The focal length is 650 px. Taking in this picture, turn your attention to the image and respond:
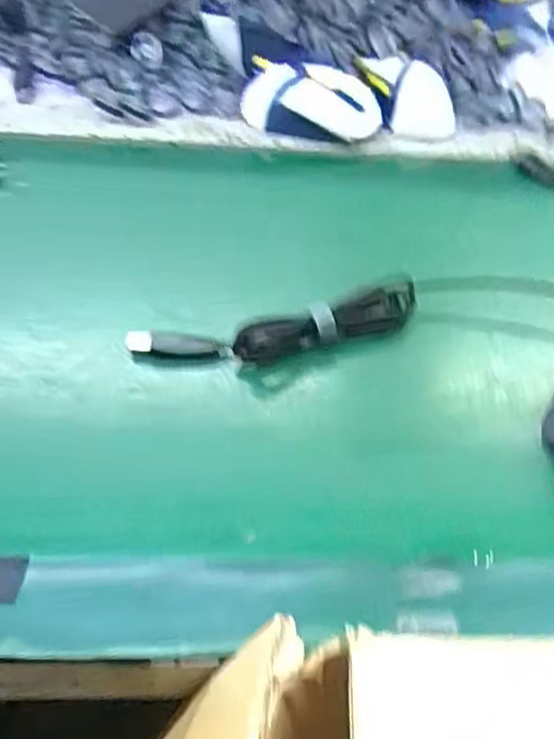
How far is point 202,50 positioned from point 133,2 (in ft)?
0.329

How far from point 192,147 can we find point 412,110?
0.627 ft

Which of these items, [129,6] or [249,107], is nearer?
[249,107]

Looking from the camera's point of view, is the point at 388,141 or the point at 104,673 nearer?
the point at 104,673

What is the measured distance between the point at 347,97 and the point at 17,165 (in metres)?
0.266

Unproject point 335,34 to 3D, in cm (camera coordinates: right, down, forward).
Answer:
(6.1, -27.9, 65.0)

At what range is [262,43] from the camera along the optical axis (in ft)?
2.172

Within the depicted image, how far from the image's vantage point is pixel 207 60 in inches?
26.01

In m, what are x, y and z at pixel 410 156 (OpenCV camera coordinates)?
(0.120, -0.173, 0.604)

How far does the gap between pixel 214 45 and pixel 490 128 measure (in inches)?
9.71

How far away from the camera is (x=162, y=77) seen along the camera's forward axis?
0.674 meters

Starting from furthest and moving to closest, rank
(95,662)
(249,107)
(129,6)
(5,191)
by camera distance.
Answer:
1. (129,6)
2. (249,107)
3. (5,191)
4. (95,662)

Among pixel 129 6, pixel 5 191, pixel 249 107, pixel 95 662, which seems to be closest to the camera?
pixel 95 662

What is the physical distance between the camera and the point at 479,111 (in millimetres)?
619

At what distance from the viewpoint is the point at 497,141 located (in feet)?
2.000

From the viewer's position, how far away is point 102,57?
687mm

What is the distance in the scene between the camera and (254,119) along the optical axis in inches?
25.03

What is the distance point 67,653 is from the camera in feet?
0.945

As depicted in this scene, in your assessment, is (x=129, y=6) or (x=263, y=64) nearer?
(x=263, y=64)

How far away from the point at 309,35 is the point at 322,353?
36.2 centimetres

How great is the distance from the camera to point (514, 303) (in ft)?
1.446

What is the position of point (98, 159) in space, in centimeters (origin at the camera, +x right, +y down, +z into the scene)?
(-13.1, -15.2, 59.7)

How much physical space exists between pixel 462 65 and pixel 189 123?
24.8 cm
